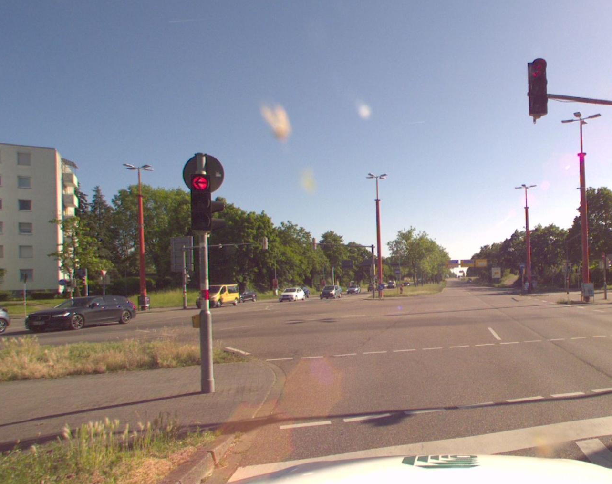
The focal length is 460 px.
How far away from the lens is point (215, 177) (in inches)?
305

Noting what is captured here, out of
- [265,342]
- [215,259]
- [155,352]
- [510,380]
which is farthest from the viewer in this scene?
[215,259]

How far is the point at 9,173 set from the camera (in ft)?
221

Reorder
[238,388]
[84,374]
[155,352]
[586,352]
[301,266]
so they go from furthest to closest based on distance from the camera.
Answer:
[301,266], [155,352], [84,374], [586,352], [238,388]

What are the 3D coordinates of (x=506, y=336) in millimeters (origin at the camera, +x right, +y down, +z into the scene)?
(5550, 2564, 11790)

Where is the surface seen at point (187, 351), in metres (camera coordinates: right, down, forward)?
(-2.36, 2.33, 10.83)

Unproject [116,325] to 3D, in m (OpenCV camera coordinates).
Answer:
(-8.56, 4.06, 25.40)

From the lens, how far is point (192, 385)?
26.0 feet

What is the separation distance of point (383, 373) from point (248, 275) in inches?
2606

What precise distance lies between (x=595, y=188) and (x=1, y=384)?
67.2 metres

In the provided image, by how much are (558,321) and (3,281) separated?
66613 mm

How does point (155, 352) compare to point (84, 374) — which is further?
point (155, 352)

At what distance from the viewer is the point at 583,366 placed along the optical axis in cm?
704

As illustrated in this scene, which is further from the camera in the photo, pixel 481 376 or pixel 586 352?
pixel 586 352

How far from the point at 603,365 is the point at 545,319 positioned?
9.91 metres

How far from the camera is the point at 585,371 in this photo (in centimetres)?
666

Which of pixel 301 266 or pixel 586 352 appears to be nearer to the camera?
pixel 586 352

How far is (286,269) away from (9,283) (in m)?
34.0

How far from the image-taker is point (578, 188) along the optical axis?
92.4 feet

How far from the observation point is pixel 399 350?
10.4m

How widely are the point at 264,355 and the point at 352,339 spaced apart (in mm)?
2670

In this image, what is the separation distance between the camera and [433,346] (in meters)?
10.6

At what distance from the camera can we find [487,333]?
41.2 ft
